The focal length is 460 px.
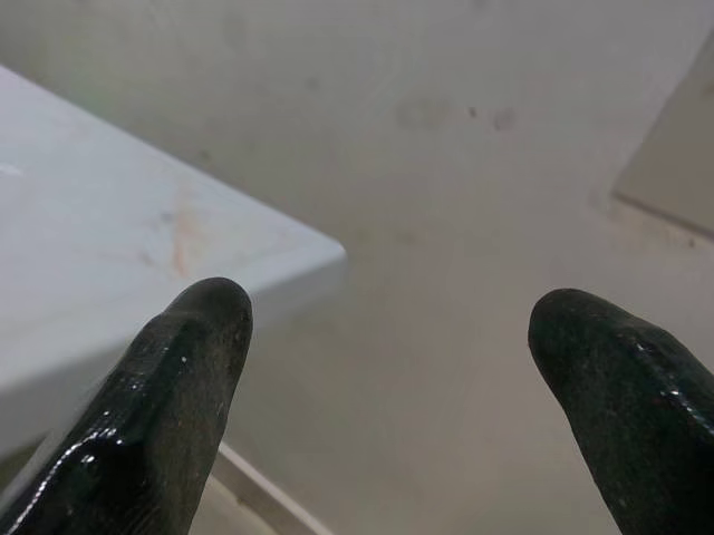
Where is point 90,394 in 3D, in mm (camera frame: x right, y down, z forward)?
(-36, 17, 61)

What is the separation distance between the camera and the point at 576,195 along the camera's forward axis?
514 millimetres

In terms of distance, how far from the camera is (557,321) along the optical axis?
0.094m

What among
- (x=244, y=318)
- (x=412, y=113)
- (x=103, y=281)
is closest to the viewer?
(x=244, y=318)

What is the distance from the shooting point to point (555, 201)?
0.527 metres

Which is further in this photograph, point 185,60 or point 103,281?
point 185,60

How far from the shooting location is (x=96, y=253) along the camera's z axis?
11.77 inches

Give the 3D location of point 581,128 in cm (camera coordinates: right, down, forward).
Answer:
(24.2, -15.2, 49.5)

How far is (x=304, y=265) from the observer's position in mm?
387

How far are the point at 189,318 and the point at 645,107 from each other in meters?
0.527

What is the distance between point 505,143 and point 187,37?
61.3 cm

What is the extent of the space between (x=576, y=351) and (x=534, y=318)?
0.060 ft

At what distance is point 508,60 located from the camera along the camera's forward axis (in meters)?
0.514

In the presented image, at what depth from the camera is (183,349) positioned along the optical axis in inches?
2.70

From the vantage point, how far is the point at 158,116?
0.862m

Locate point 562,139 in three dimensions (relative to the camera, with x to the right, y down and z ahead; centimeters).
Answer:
(22.7, -14.3, 50.8)

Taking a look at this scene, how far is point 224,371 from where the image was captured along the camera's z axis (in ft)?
0.279

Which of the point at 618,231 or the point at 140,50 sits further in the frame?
the point at 140,50

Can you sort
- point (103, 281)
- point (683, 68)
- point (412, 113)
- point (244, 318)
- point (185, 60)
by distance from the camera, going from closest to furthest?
point (244, 318)
point (103, 281)
point (683, 68)
point (412, 113)
point (185, 60)

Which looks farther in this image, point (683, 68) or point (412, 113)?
point (412, 113)

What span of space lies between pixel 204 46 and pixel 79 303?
27.46 inches

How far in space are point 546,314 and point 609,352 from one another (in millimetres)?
23

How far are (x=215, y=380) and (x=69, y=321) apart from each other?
20.7 centimetres
